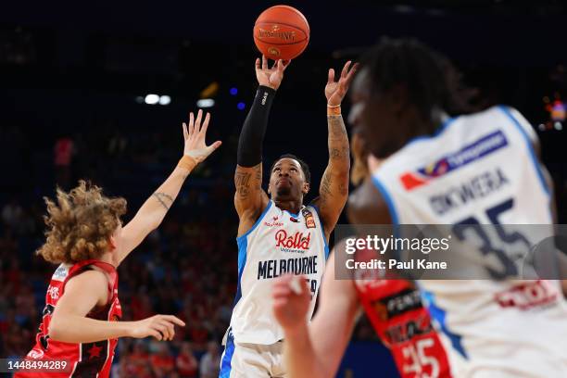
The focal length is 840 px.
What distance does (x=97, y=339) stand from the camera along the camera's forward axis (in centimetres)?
416

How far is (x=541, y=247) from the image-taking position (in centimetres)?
233

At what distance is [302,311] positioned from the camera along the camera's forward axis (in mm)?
2295

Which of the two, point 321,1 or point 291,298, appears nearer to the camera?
point 291,298

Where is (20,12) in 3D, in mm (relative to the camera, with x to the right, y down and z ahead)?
(-4331, -2910, 13906)

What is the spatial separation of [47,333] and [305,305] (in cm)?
270

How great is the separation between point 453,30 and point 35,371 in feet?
40.5

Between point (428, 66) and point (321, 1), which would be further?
point (321, 1)

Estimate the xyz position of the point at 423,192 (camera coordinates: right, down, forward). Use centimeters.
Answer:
(36, 1, 214)

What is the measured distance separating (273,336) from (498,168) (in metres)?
3.58

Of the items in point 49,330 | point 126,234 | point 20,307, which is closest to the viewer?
point 49,330

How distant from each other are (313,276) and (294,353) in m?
3.43

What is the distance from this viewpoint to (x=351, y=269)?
2.70 m

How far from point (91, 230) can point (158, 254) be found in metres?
11.6

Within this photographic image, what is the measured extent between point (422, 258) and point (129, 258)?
13001mm

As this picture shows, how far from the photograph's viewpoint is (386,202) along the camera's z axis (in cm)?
216

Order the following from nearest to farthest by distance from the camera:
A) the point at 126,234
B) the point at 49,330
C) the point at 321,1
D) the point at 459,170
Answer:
the point at 459,170 → the point at 49,330 → the point at 126,234 → the point at 321,1

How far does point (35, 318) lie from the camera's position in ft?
39.8

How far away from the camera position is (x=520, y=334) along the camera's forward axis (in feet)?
6.94

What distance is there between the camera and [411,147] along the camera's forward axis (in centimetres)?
220

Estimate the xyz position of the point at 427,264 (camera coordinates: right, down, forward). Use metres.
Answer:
(0.45, 0.24, 2.65)

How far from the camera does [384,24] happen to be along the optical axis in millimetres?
15086
